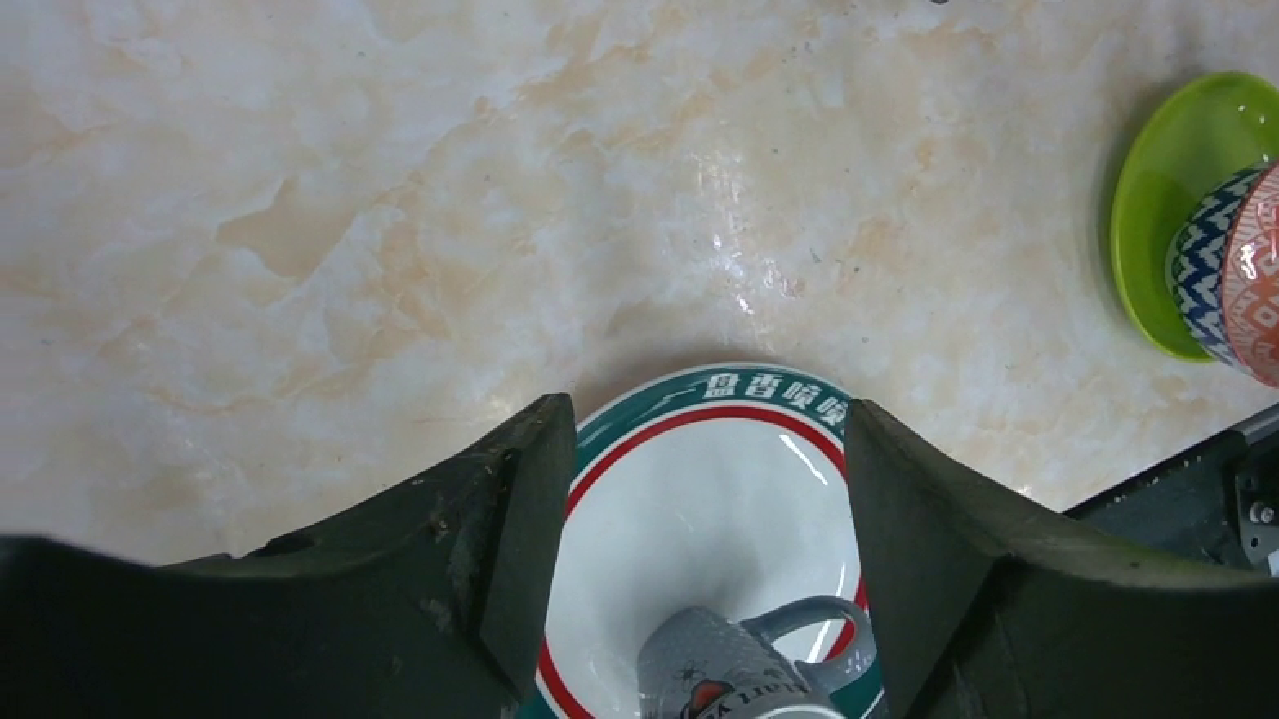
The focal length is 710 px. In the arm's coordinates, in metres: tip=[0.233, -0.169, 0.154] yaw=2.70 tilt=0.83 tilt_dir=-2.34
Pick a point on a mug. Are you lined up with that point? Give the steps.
Mug: pixel (714, 669)
Spot straight below the gripper: (583, 343)
Error right in the picture: about 0.035 m
Error up in the picture: about -0.112 m
Picture right, in the arm's axes = (cos(yaw), sin(yaw)) = (cos(2.70), sin(2.70)) = (-0.904, 0.427)
Picture up, in the arm's axes = (-sin(yaw), cos(yaw)) = (-0.427, -0.904)
Move = error right * picture right + error up * picture up = 0.035 * (-0.904, 0.427) + (-0.112) * (-0.427, -0.904) = (0.016, 0.116) m
New position = tip + move = (0.233, -0.169) + (0.016, 0.116) = (0.249, -0.053) m
Length of the move = sqrt(0.016^2 + 0.116^2) = 0.117 m
Lined up (within 0.02 m)? 0.117 >= 0.02, so no
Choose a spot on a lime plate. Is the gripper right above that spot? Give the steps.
Lime plate: pixel (1224, 126)
Spot straight below the gripper: (583, 343)
Error right in the picture: about 0.341 m
Error up in the picture: about 0.107 m
Picture right, in the arm's axes = (cos(yaw), sin(yaw)) = (cos(2.70), sin(2.70)) = (-0.904, 0.427)
Picture up, in the arm's axes = (-sin(yaw), cos(yaw)) = (-0.427, -0.904)
Move = error right * picture right + error up * picture up = 0.341 * (-0.904, 0.427) + 0.107 * (-0.427, -0.904) = (-0.354, 0.049) m
New position = tip + move = (0.233, -0.169) + (-0.354, 0.049) = (-0.121, -0.120) m
Length of the move = sqrt((-0.354)^2 + 0.049^2) = 0.357 m
Lined up (within 0.02 m)? 0.357 >= 0.02, so no
